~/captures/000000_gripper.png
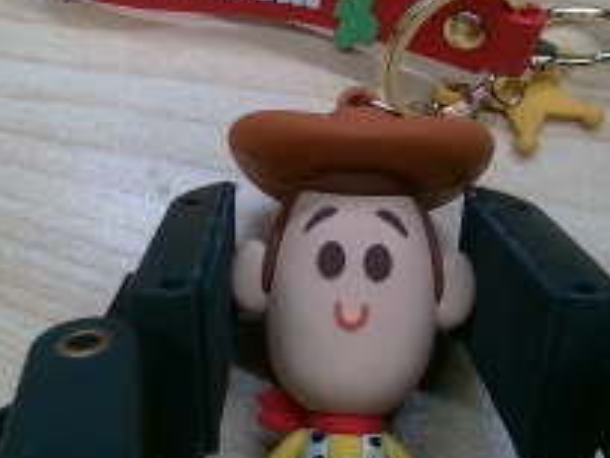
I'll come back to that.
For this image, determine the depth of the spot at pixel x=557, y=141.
around 0.130 m
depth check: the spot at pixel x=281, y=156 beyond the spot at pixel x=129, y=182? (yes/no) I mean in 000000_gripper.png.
no
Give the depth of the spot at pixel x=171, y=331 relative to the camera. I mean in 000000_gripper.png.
around 0.068 m
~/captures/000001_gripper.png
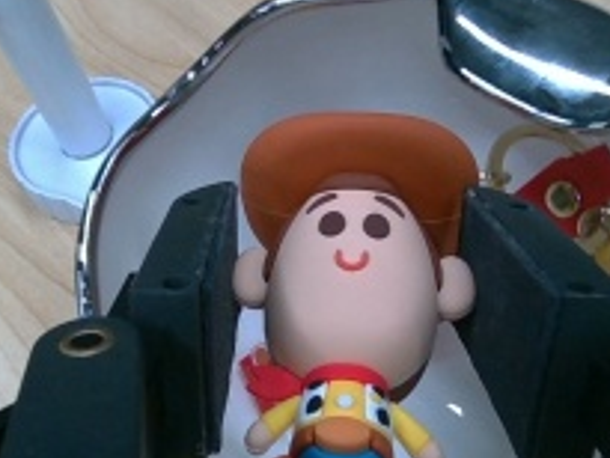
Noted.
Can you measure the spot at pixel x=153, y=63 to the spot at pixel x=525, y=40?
around 0.205 m
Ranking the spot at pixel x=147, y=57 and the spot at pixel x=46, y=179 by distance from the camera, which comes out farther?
the spot at pixel x=147, y=57
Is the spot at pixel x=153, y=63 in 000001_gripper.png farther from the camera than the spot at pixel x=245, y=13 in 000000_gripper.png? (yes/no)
yes
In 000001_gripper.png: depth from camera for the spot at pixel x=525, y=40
around 0.103 m
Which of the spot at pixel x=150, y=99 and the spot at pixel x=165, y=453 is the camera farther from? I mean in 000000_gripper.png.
the spot at pixel x=150, y=99
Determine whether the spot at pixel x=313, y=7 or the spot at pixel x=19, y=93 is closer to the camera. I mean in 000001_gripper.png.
the spot at pixel x=313, y=7
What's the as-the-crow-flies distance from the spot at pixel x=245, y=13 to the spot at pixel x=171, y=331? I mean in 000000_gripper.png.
around 0.089 m
